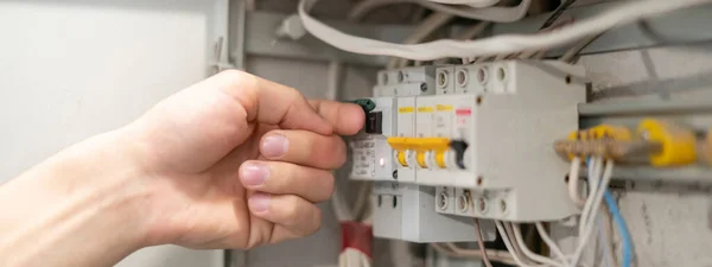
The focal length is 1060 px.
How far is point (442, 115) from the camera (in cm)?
50.8
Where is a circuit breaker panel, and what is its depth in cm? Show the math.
Location: (469, 144)
Edges: (353, 175), (576, 115)
Size in pixels = √((576 − 353)² + (175 − 115)²) = 231 px
True size ≈ 11.0 cm
Distance from the camera = focal length × true size ÷ size in pixels = 1060 × 11.0 ÷ 231 = 50.5 cm
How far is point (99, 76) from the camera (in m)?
0.56
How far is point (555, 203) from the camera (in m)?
0.50
